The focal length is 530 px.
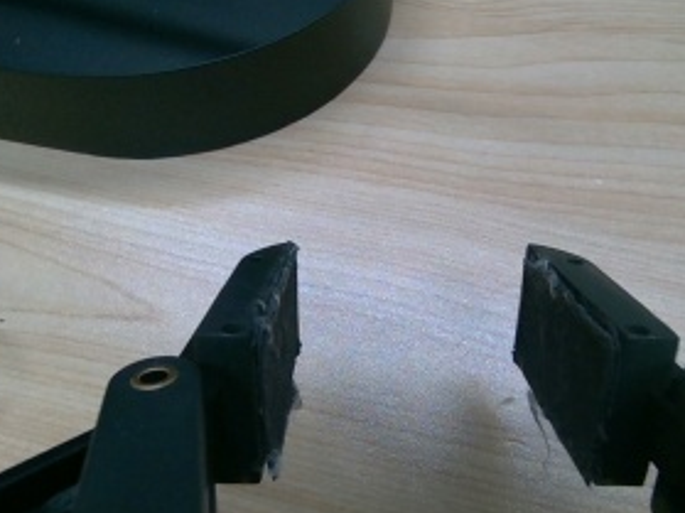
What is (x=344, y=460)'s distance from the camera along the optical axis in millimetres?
111

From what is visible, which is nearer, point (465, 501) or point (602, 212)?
point (465, 501)

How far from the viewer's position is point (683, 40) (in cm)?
18.0

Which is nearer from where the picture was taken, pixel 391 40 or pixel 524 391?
pixel 524 391

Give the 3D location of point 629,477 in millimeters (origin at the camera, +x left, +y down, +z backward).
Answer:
(-41, 32, -73)

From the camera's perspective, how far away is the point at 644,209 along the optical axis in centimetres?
14.3

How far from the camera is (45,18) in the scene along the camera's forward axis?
0.635ft

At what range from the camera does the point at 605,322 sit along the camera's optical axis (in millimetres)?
72

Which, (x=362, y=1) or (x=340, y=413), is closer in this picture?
(x=340, y=413)

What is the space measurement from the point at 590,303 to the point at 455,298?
0.181 ft

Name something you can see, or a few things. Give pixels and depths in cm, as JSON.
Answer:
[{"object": "tray", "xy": [150, 114], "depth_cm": 14.3}]

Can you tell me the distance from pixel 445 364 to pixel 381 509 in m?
0.034

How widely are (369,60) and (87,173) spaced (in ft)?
0.307

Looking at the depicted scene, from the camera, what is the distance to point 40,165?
0.158m

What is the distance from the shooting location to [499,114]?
0.534 feet

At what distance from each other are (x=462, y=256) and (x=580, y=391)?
6.3 centimetres

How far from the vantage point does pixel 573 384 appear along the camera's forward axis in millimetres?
80

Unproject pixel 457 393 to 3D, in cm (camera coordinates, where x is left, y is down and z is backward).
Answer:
(-2.6, 3.1, -11.8)
